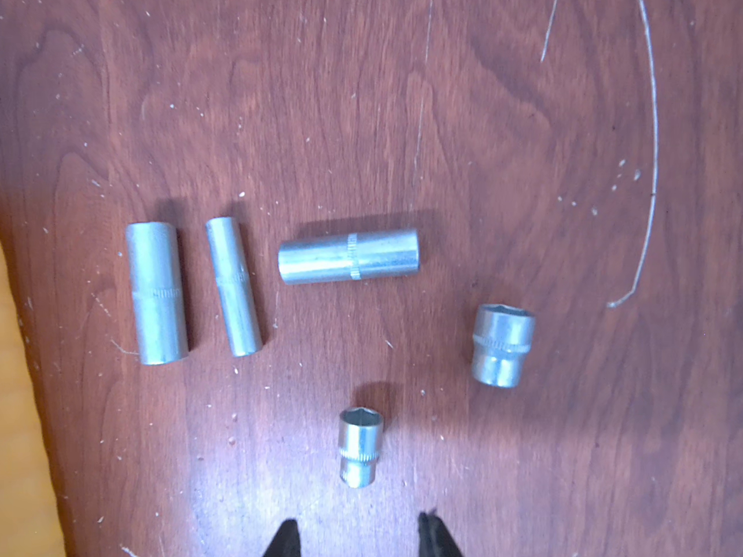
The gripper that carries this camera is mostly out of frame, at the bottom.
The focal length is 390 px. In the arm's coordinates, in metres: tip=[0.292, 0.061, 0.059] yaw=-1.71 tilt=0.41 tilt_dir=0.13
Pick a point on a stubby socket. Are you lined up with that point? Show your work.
Stubby socket: at (361, 447)
Going straight down, the gripper lands at: (387, 460)
Offset right in the picture ≈ -0.007 m
Offset up in the picture ≈ 0.010 m
Picture right, in the arm's axes = (cos(yaw), sin(yaw)) = (cos(-1.71), sin(-1.71)) = (-0.139, -0.990)
Picture up, in the arm's axes = (-sin(yaw), cos(yaw)) = (0.990, -0.139)
Move = offset right * picture right + offset up * picture up = -0.007 * (-0.139, -0.990) + 0.010 * (0.990, -0.139) = (0.011, 0.006) m
Goal = tip + move = (0.292, 0.061) + (0.011, 0.006) = (0.303, 0.067) m
Distance to move = sqrt(0.011^2 + 0.006^2) = 0.013 m
Lined up (within 0.02 m)? 0.013 < 0.02, so yes
